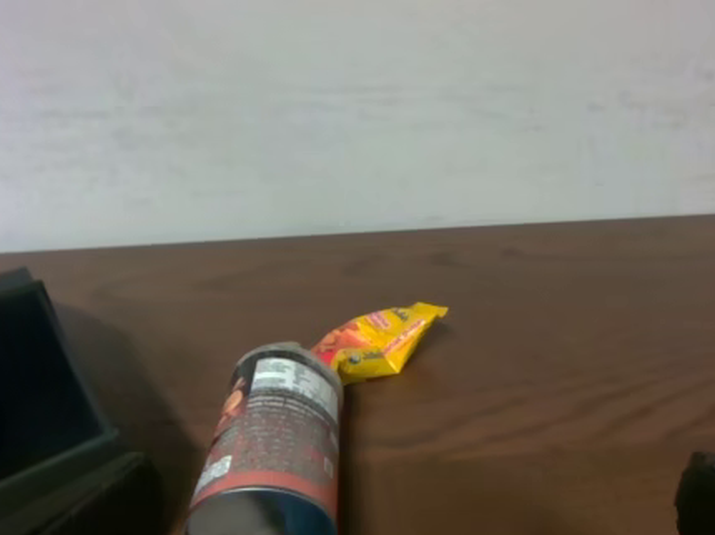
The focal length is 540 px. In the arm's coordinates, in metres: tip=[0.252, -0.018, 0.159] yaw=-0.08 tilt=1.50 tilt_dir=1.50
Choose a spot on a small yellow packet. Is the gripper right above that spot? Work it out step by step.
Small yellow packet: pixel (368, 348)
Where the gripper would land: below the picture
Offset right in the picture ≈ -0.039 m
Offset up in the picture ≈ 0.246 m
Picture right, in the arm's axes = (cos(yaw), sin(yaw)) = (cos(-0.08), sin(-0.08)) = (0.997, -0.080)
Picture up, in the arm's axes = (-sin(yaw), cos(yaw)) = (0.080, 0.997)
Move = offset right × picture right + offset up × picture up = -0.039 × (0.997, -0.080) + 0.246 × (0.080, 0.997) = (-0.019, 0.248) m
New position = tip + move = (0.252, -0.018) + (-0.019, 0.248) = (0.233, 0.230) m
Length of the move = √((-0.019)² + 0.248²) = 0.249 m
Lined up (within 0.02 m)? 0.249 ≥ 0.02, so no
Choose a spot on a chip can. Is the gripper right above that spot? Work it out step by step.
Chip can: pixel (260, 529)
Where the gripper would land: below the picture
Offset right in the picture ≈ -0.071 m
Offset up in the picture ≈ 0.090 m
Picture right, in the arm's axes = (cos(yaw), sin(yaw)) = (cos(-0.08), sin(-0.08)) = (0.997, -0.080)
Picture up, in the arm's axes = (-sin(yaw), cos(yaw)) = (0.080, 0.997)
Move = offset right × picture right + offset up × picture up = -0.071 × (0.997, -0.080) + 0.090 × (0.080, 0.997) = (-0.064, 0.095) m
New position = tip + move = (0.252, -0.018) + (-0.064, 0.095) = (0.188, 0.077) m
Length of the move = √((-0.064)² + 0.095²) = 0.115 m
Lined up (within 0.02 m)? 0.115 ≥ 0.02, so no
